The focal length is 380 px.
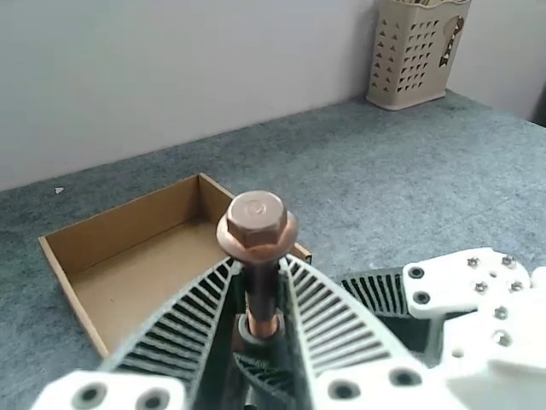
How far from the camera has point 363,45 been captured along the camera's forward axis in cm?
59.6

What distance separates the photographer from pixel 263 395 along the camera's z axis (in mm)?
135

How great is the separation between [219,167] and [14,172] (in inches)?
8.84

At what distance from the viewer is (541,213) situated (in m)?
0.423

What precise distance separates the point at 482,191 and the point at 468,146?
0.114m

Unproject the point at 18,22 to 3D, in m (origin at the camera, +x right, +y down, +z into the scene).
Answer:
(-0.235, -0.168, 0.354)

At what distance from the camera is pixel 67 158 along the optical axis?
44.9cm

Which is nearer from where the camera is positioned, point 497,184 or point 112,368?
point 112,368

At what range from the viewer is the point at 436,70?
0.607 m

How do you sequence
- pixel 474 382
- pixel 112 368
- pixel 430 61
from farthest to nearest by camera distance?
pixel 430 61 → pixel 474 382 → pixel 112 368

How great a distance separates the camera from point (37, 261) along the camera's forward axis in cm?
34.9

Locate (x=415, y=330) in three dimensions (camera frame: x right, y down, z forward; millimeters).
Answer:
(52, 46, 141)

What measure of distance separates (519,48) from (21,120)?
876 millimetres

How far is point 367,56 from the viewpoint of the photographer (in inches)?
24.16

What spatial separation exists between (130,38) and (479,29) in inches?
23.27

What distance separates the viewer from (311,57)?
0.556 m

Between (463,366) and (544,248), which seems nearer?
(463,366)

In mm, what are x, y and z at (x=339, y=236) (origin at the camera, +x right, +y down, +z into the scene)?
(67, 32, 385)

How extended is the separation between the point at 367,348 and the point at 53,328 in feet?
0.955

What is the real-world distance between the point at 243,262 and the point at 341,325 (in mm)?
29

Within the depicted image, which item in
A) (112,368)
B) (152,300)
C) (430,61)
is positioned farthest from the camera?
(430,61)

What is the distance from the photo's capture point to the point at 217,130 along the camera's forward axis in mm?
540

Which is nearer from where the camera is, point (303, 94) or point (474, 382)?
point (474, 382)
